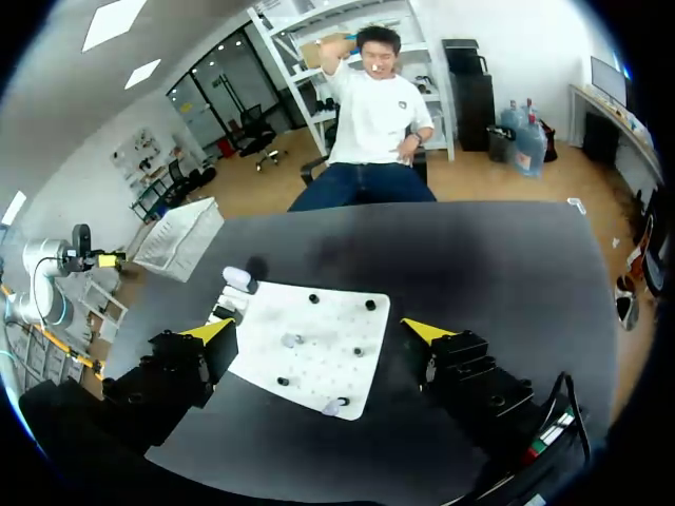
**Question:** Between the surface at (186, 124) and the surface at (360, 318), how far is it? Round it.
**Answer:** about 481 centimeters

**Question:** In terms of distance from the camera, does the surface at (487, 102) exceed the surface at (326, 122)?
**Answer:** no

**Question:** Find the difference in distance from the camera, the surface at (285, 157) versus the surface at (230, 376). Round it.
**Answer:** about 250 centimeters

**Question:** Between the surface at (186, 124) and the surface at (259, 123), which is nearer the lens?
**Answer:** the surface at (259, 123)

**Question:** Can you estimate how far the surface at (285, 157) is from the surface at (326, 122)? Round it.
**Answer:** about 94 centimeters

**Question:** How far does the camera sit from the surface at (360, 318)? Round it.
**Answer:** about 26 centimeters

